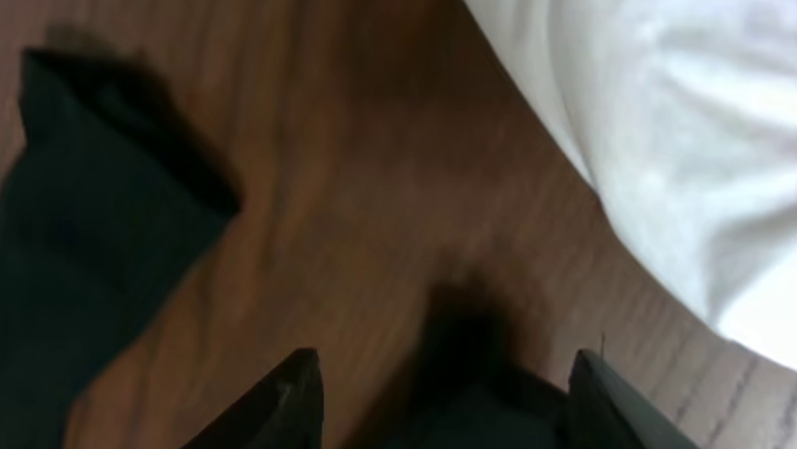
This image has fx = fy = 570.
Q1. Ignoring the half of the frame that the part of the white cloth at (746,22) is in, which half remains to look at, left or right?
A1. left

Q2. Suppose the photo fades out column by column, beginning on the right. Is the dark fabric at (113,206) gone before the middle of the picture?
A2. no

